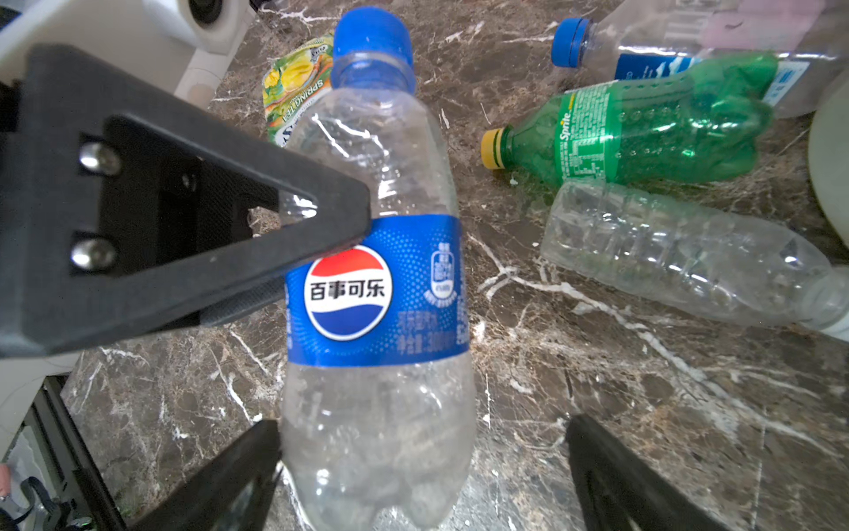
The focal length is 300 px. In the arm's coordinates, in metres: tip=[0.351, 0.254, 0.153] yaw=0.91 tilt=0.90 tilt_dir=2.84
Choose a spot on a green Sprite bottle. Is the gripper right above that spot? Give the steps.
Green Sprite bottle: at (644, 128)
Where the gripper would land: (499, 402)
Error right in the picture ≈ 0.106 m
Error up in the picture ≈ 0.139 m
Picture right, in the arm's axes = (cos(yaw), sin(yaw)) = (cos(0.91), sin(0.91)) = (0.614, 0.790)
Picture up, in the arm's axes = (-sin(yaw), cos(yaw)) = (-0.790, 0.614)
Move = error right × picture right + error up × picture up = 0.106 × (0.614, 0.790) + 0.139 × (-0.790, 0.614) = (-0.045, 0.169) m
Target = tip + move = (0.351, 0.254) + (-0.045, 0.169) = (0.306, 0.423) m
Length of the move = √((-0.045)² + 0.169²) = 0.175 m
Lined up (within 0.02 m)? 0.175 ≥ 0.02, so no
